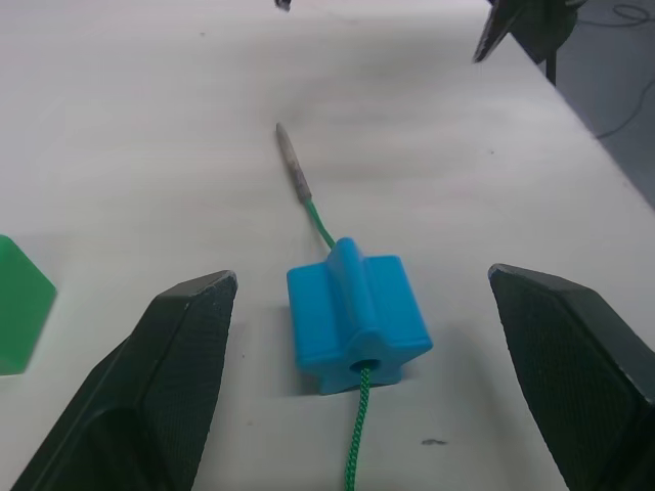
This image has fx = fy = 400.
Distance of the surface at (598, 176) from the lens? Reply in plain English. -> Close to 16.9 centimetres.
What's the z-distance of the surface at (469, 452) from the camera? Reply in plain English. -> Its depth is about 9.5 centimetres.
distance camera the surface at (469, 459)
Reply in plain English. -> I'd say 9.4 centimetres.
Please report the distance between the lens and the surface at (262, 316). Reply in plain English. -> The camera is 12.2 centimetres from the surface at (262, 316).
